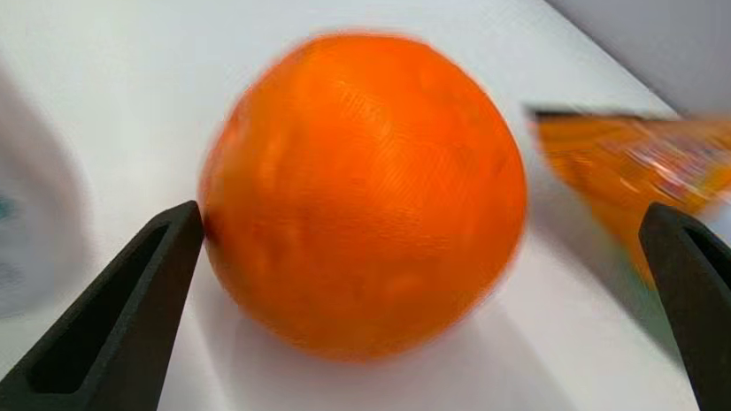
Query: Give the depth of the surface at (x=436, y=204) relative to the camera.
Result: About 4.6 inches.
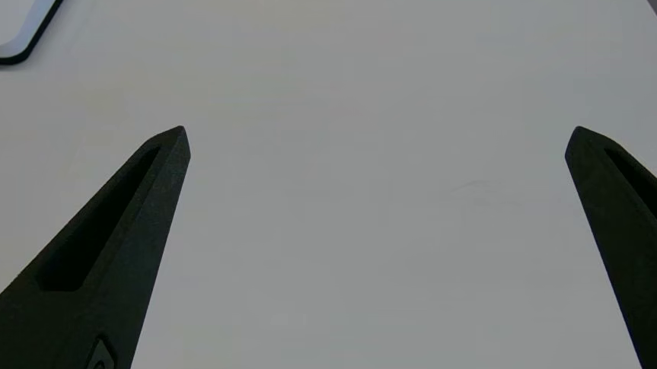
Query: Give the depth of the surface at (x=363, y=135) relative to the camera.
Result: About 14.4 inches.
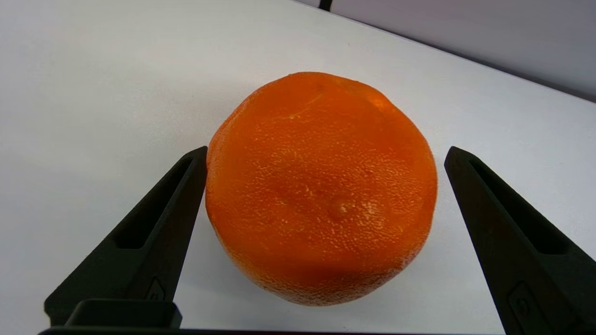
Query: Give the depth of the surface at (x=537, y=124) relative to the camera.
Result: About 10.7 inches.
